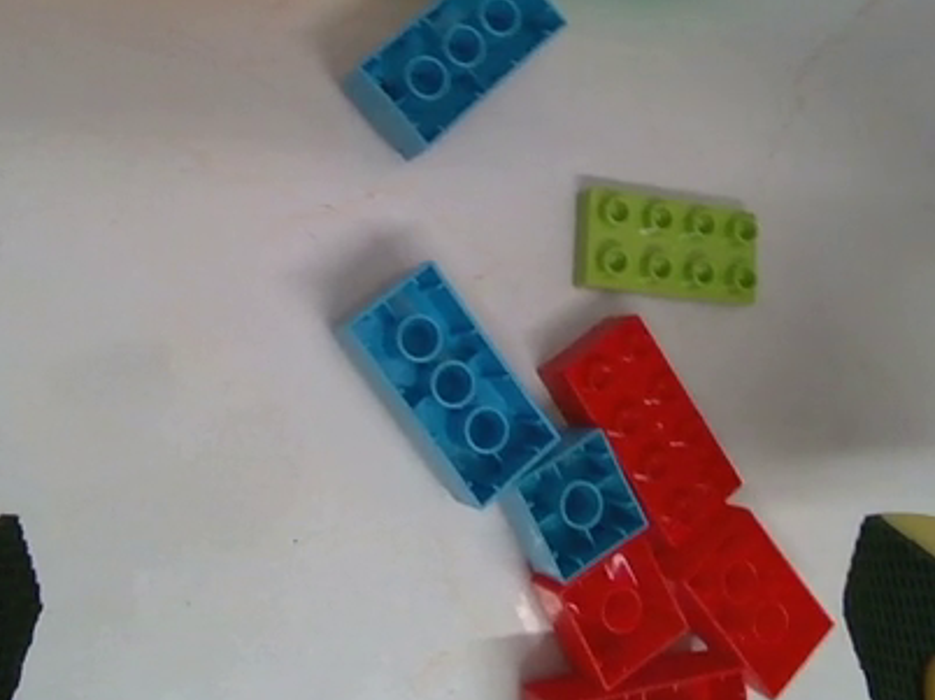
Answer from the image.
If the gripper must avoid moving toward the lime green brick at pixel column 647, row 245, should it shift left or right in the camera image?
left
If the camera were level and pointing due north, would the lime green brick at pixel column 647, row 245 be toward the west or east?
east
